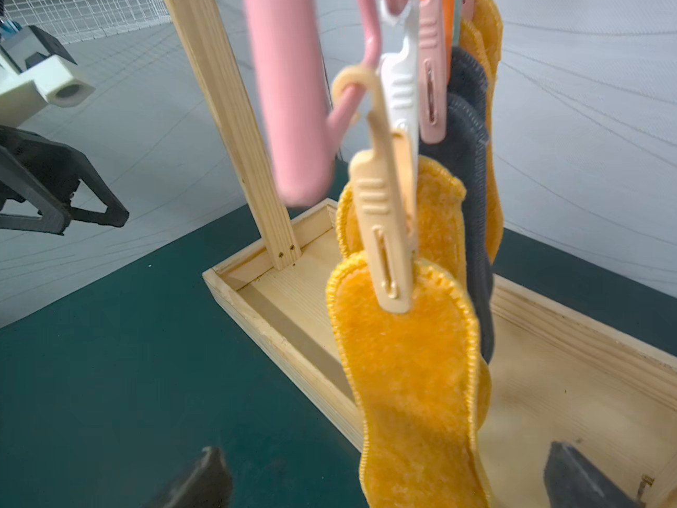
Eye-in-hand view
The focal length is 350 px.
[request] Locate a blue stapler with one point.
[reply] There isn't a blue stapler in this view.
[request] So how far away from us is the spot at pixel (119, 436) in this picture? Reply in plain English.
[reply] Approximately 0.422 meters.
[request] How far is the lowest mustard insole from where the picture was taken? Reply in plain English.
[reply] That's 0.127 meters.
[request] Which of the spot at pixel (307, 486) and the spot at pixel (193, 265) is at the greater distance from the camera? Reply in plain English.
[reply] My answer is the spot at pixel (193, 265).
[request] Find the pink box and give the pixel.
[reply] I can't spot any pink box.
